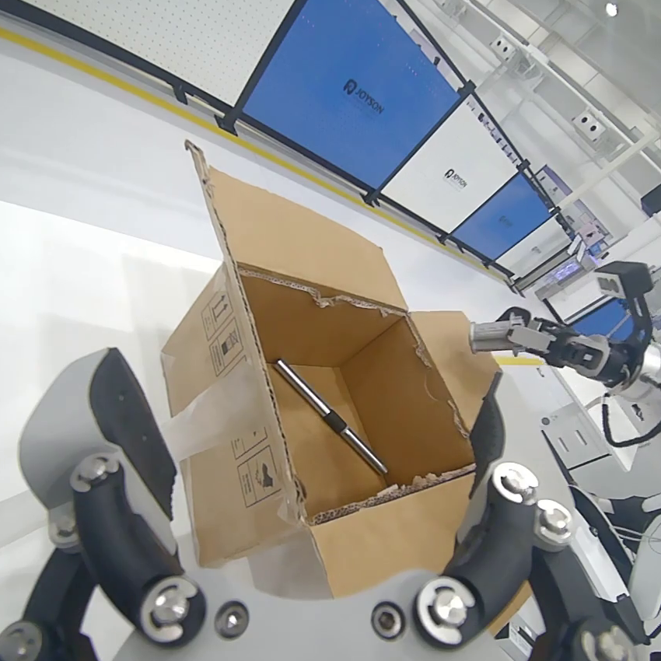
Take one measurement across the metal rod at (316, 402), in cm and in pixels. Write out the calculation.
Physical span ≈ 22.5 cm
Edges: (275, 361), (386, 472)
Apparent span = √((386 − 275)² + (472 − 361)²) = 157 px
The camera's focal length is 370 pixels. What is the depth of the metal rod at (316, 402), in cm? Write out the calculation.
Depth = focal length × physical span ÷ apparent span = 370 × 22.5 ÷ 157 = 53.0 cm
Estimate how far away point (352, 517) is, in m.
0.267
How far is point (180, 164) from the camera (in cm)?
174.8
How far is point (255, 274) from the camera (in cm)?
35.8
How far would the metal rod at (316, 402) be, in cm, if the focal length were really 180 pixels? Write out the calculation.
Depth = focal length × physical span ÷ apparent span = 180 × 22.5 ÷ 157 = 25.8 cm
